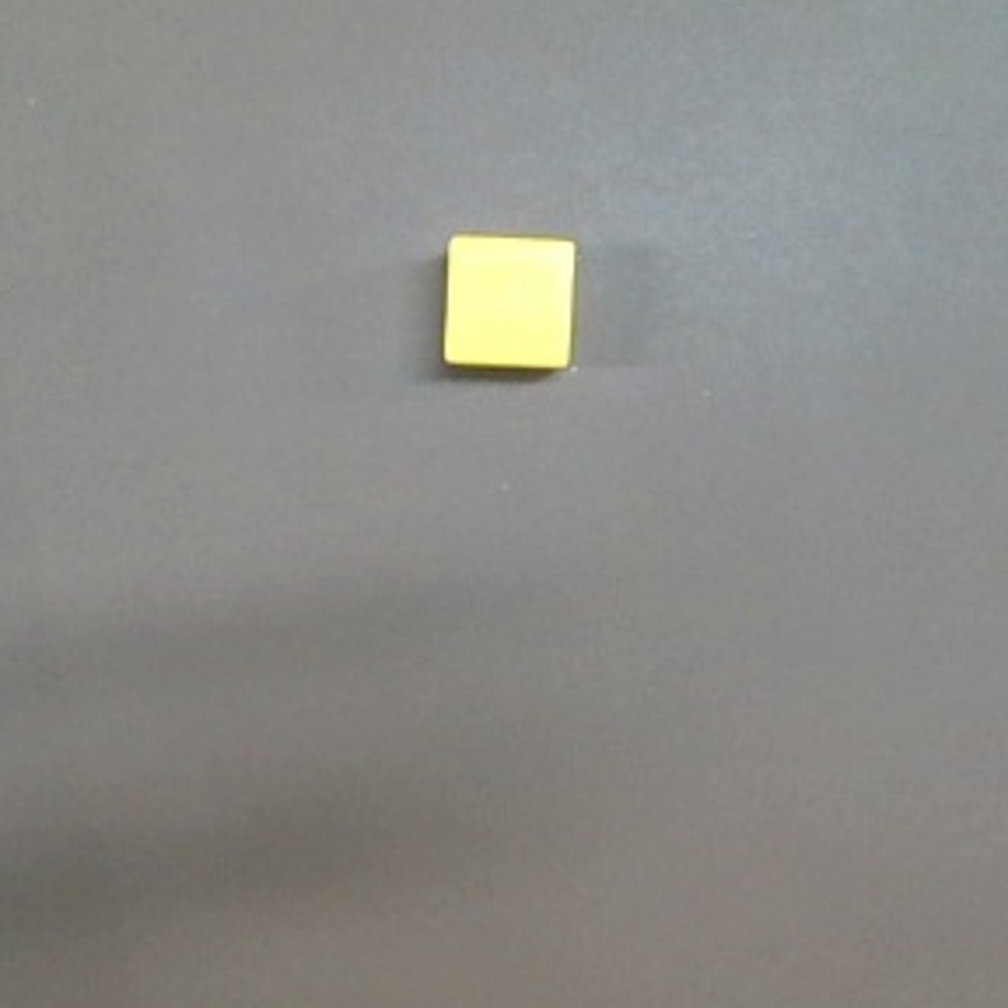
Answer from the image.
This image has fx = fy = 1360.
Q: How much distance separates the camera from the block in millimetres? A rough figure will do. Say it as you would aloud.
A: Five hundred forty-three millimetres
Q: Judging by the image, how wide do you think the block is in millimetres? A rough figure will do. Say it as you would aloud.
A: Fifty-three millimetres
